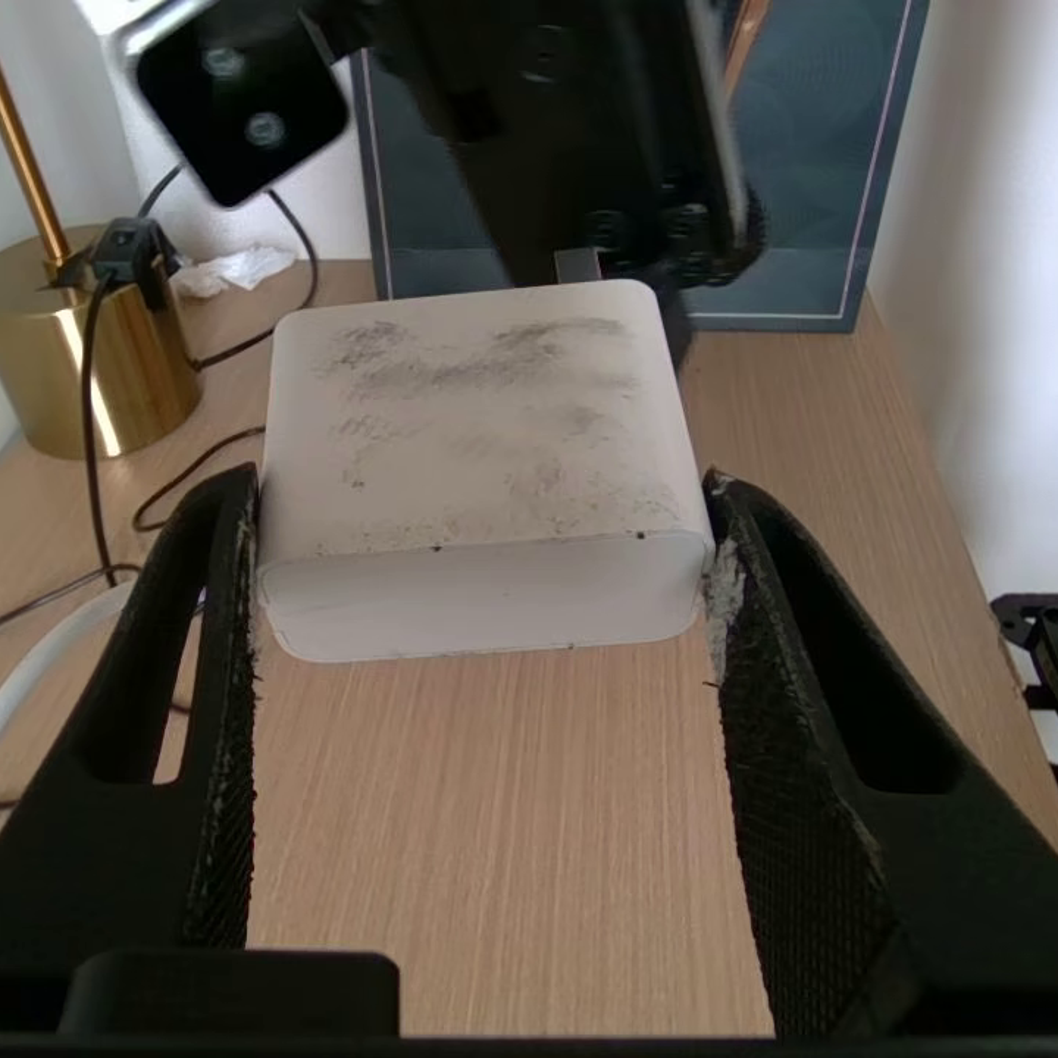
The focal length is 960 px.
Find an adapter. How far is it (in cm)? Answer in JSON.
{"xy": [479, 484], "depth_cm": 12.3}
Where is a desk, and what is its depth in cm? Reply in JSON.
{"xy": [487, 822], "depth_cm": 39.1}
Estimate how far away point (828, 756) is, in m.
0.09
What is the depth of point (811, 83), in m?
0.54
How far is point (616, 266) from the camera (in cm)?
19.4
